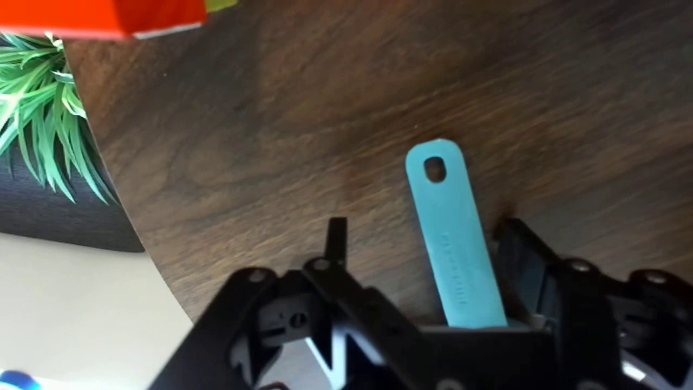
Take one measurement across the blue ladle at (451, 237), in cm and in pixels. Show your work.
Physical size ~ 2.3 cm
Edges: (425, 245), (482, 229)
Apparent size = sqrt((482 - 425)**2 + (245 - 229)**2) = 59 px
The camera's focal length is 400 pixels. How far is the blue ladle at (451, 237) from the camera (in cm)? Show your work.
Depth = focal length * physical size / apparent size = 400 * 2.3 / 59 = 15.6 cm
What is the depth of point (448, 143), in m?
0.15
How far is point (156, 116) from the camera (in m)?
0.17
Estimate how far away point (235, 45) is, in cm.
14.9
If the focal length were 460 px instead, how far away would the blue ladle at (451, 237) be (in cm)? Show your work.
Depth = focal length * physical size / apparent size = 460 * 2.3 / 59 = 17.9 cm
